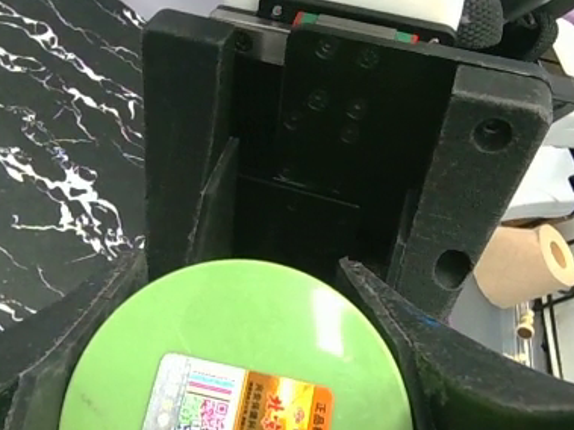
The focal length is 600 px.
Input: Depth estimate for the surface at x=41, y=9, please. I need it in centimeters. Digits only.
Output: 56.6
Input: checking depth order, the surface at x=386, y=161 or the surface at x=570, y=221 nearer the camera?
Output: surface at x=386, y=161
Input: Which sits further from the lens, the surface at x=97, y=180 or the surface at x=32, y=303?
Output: surface at x=97, y=180
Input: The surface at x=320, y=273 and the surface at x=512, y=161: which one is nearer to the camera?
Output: surface at x=512, y=161
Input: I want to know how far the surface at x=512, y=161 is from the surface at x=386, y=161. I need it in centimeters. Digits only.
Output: 3.4
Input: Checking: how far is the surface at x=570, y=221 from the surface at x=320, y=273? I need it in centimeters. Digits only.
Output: 289.7
